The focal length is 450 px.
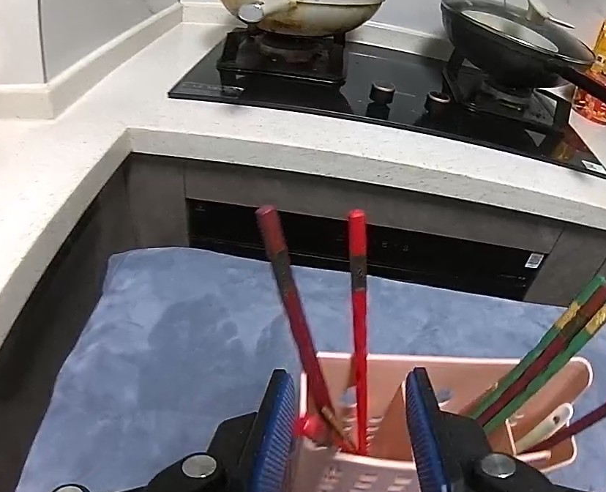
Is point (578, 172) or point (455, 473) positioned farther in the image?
point (578, 172)

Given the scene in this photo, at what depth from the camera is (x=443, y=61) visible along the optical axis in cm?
99.3

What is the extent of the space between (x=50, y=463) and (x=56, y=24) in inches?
22.73

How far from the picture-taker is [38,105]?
0.566 m

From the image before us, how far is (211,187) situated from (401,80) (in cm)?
43.8

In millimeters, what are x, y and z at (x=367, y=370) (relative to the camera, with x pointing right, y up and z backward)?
(36, -71, -248)

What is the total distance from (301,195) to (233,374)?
326mm

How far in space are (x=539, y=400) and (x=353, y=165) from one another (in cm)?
40.2

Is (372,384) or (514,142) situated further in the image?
(514,142)

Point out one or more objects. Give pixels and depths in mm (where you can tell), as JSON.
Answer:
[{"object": "blue mat", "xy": [200, 343], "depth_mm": 405}, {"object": "black hob", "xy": [384, 96], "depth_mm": 678}, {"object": "pink slotted utensil holder", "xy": [368, 490], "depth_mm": 231}, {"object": "white spoon", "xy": [549, 425]}]

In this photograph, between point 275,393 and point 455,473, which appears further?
point 275,393

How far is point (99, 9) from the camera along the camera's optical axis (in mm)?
645

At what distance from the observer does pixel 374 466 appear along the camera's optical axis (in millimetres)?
198

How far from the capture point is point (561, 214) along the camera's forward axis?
604mm

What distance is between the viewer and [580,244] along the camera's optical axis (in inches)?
25.77

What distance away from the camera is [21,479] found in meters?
0.283

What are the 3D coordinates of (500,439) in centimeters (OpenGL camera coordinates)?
(12.6, -12.6, -25.3)

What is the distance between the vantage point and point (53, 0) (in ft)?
1.667
